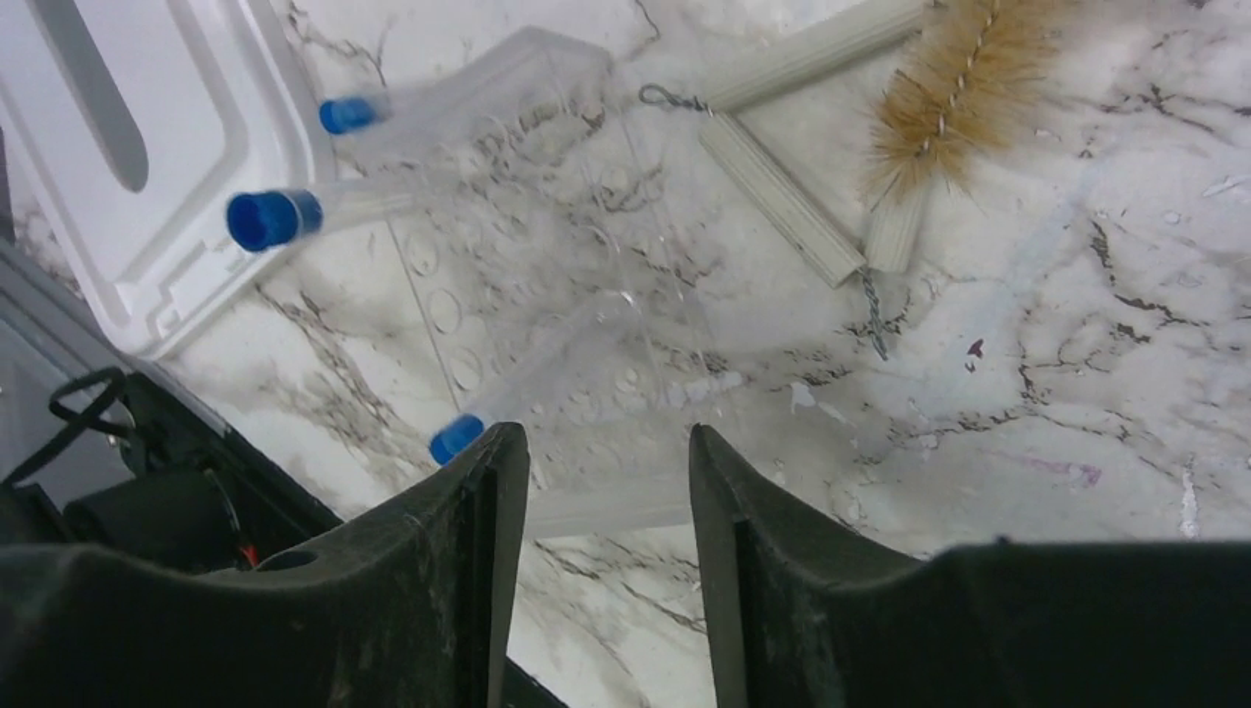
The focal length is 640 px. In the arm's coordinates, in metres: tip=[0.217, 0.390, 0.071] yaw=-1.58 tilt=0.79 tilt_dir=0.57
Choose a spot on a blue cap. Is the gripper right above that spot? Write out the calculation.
Blue cap: pixel (272, 217)
Where the gripper would land: (702, 381)
Offset right in the image ≈ -0.065 m
Offset up in the image ≈ 0.051 m
Image right, in the arm's axes = (cos(yaw), sin(yaw)) = (cos(-1.58), sin(-1.58)) = (-0.009, -1.000)
Image up, in the arm's axes = (-sin(yaw), cos(yaw)) = (1.000, -0.009)
Move = offset right × image right + offset up × image up = -0.065 × (-0.009, -1.000) + 0.051 × (1.000, -0.009) = (0.052, 0.065) m
Goal = tip + move = (0.217, 0.390) + (0.052, 0.065) = (0.269, 0.455) m
Distance to move = √(0.052² + 0.065²) = 0.083 m
Lined up (within 0.02 m)? 0.083 ≥ 0.02, so no
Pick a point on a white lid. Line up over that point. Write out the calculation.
White lid: pixel (158, 109)
Where the gripper would land: (702, 381)
Offset right in the image ≈ -0.242 m
Offset up in the image ≈ 0.096 m
Image right, in the arm's axes = (cos(yaw), sin(yaw)) = (cos(-1.58), sin(-1.58)) = (-0.009, -1.000)
Image up, in the arm's axes = (-sin(yaw), cos(yaw)) = (1.000, -0.009)
Move = offset right × image right + offset up × image up = -0.242 × (-0.009, -1.000) + 0.096 × (1.000, -0.009) = (0.098, 0.241) m
Goal = tip + move = (0.217, 0.390) + (0.098, 0.241) = (0.315, 0.631) m
Distance to move = √(0.098² + 0.241²) = 0.260 m
Lined up before the move (within 0.02 m)? 0.260 ≥ 0.02, so no
